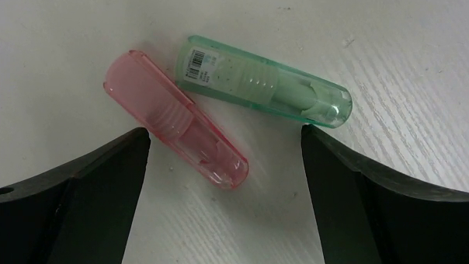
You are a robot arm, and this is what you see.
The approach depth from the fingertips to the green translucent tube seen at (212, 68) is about 2.2 cm.
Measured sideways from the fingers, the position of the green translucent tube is 0.6 cm to the left.
